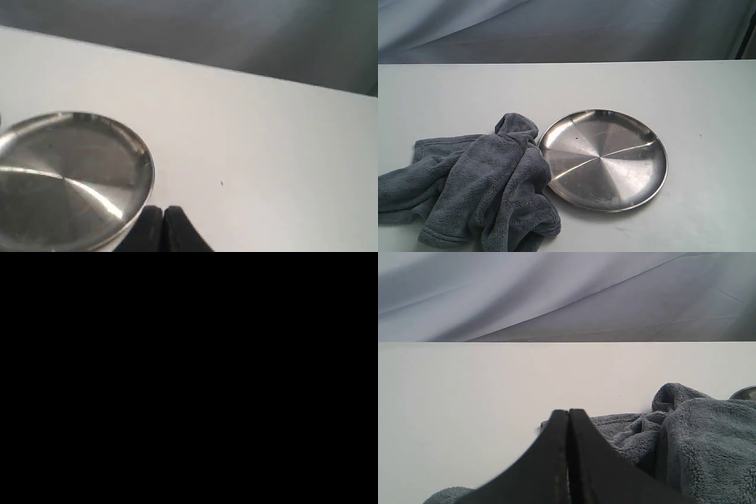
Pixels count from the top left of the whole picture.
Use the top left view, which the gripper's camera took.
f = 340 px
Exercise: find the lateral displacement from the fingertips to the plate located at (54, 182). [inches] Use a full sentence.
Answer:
The lateral shift required before the jaws line up with the plate located at (54, 182) is 5.7 inches to the left.
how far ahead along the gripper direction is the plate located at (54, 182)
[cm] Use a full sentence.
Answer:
Counting only the direction the gripper points, the plate located at (54, 182) is ahead of the jaw tips by 34.5 centimeters.
